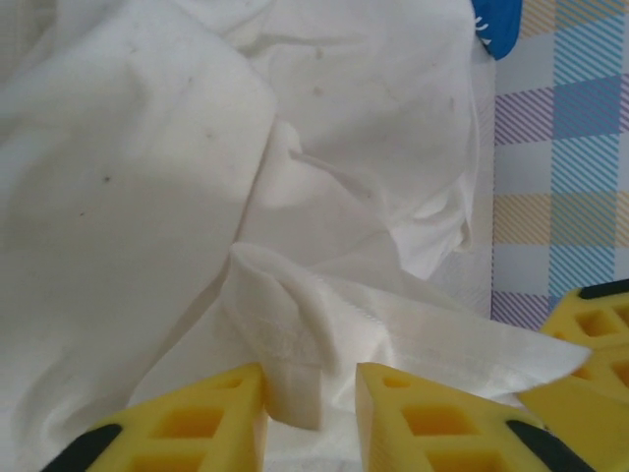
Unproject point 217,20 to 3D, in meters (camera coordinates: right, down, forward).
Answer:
(-0.040, -0.096, 0.169)

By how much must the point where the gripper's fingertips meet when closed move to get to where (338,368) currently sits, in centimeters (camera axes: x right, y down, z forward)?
(0.6, -0.5, -0.3)

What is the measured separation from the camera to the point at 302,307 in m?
0.087

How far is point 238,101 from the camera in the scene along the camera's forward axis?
13.4 centimetres

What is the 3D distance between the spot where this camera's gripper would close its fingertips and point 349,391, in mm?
11

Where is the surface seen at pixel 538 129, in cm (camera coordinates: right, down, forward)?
(38.6, -18.2, 64.4)

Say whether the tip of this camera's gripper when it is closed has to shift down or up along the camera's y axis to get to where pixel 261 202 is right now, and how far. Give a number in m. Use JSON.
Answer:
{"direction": "up", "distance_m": 0.048}

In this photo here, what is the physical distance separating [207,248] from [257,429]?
0.238ft

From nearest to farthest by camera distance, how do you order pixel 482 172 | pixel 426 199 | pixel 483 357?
pixel 483 357 → pixel 426 199 → pixel 482 172

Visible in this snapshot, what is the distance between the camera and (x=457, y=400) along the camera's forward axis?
0.231ft

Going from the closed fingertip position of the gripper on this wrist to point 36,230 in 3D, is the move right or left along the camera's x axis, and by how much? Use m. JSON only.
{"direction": "left", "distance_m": 0.080}

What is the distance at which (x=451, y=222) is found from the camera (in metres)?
0.379

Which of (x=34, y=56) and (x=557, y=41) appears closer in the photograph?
(x=34, y=56)

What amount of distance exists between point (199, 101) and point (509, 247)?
26.90 inches

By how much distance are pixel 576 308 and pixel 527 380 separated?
3.9cm

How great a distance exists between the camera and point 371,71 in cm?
28.2

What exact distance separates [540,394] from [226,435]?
0.106m

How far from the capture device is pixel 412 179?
1.017ft

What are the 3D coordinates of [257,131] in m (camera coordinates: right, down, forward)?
(-0.018, -0.038, 0.139)

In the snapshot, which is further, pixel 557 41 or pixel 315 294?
pixel 557 41

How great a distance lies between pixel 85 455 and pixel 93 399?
7.3 centimetres

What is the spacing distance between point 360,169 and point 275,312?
0.189 metres

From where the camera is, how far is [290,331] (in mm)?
87

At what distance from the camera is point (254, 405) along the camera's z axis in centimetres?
7.4

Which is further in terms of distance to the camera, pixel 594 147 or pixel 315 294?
pixel 594 147

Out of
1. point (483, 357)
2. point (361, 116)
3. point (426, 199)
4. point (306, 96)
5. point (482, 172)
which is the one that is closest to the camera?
point (483, 357)

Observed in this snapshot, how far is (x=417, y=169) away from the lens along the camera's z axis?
12.42 inches
